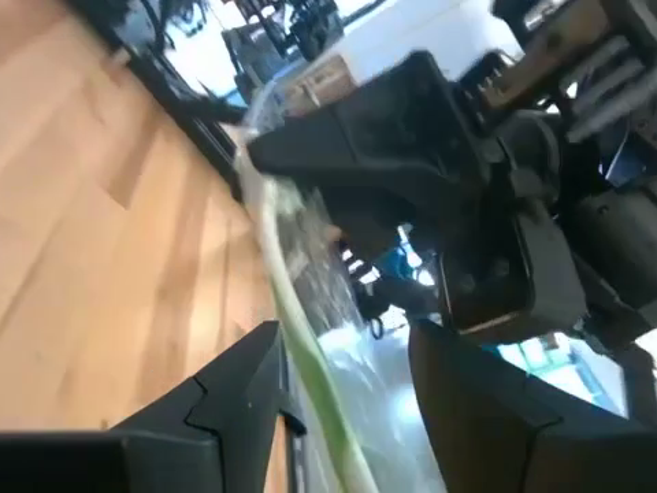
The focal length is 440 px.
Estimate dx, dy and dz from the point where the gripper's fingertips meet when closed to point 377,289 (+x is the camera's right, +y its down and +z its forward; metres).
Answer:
(0.080, 0.057, 0.686)

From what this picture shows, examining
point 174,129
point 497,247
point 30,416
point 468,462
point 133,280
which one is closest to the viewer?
point 468,462

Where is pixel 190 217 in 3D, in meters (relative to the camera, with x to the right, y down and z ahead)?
(-0.144, -0.031, 0.458)

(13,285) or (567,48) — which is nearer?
(567,48)

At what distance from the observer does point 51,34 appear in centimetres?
38.1

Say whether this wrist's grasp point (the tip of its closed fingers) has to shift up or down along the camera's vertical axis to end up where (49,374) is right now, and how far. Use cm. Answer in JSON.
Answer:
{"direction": "down", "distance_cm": 4.9}

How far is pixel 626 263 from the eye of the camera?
204mm

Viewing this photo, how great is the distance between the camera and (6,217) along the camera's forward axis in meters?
0.250

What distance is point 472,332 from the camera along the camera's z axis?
19.0 cm

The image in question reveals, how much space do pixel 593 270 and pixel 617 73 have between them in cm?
10.5

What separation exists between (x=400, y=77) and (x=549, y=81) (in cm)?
5.2

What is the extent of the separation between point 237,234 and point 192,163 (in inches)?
3.95

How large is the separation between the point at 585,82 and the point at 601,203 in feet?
0.278

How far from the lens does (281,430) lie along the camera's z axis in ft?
1.377

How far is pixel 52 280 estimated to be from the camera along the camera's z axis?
10.25 inches

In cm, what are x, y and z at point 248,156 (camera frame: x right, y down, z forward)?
(-2.6, -2.9, 14.2)

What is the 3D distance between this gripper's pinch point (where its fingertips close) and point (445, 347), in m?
0.028

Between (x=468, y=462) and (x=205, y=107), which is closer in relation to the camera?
(x=468, y=462)

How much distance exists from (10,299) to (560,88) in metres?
0.274

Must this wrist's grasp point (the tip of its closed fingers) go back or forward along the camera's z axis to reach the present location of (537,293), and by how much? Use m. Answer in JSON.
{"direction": "forward", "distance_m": 0.061}

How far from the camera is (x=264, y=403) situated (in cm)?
8.1

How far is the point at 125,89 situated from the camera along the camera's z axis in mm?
456

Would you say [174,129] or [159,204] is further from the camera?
[174,129]

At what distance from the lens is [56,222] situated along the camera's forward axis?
28.5 centimetres

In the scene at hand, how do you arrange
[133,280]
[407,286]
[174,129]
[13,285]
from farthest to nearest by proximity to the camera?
[407,286]
[174,129]
[133,280]
[13,285]

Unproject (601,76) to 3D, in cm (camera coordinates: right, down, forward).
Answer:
(8.7, -5.4, 14.5)
